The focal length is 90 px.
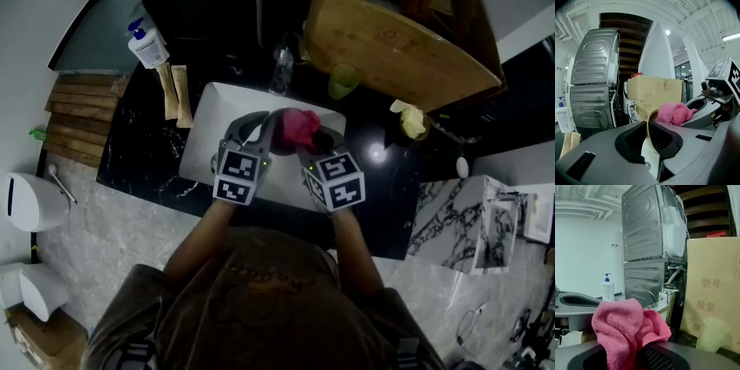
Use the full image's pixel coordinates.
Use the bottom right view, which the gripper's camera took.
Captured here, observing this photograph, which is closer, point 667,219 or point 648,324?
point 648,324

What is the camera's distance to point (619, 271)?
242.7 cm

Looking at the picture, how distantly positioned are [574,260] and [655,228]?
6.315 ft

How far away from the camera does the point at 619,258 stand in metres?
2.427

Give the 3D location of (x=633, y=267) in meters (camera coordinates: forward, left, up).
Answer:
(0.834, 0.133, 0.093)

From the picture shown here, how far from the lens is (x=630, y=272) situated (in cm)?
86.0

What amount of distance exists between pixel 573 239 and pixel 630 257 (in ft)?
5.837

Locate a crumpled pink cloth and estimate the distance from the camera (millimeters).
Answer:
(620, 329), 76 millimeters

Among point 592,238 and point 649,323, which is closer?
point 649,323

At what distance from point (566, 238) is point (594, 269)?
101.4 cm

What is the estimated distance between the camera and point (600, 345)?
58mm

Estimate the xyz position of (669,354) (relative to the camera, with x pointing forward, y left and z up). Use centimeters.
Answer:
(5.7, -2.2, -6.3)

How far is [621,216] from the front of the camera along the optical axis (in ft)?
7.508

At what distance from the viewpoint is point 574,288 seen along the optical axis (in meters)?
1.553

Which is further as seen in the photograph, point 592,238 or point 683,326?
point 592,238

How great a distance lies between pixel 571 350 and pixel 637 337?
0.070 meters

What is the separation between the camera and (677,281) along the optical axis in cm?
73.6

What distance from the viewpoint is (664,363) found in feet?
0.178
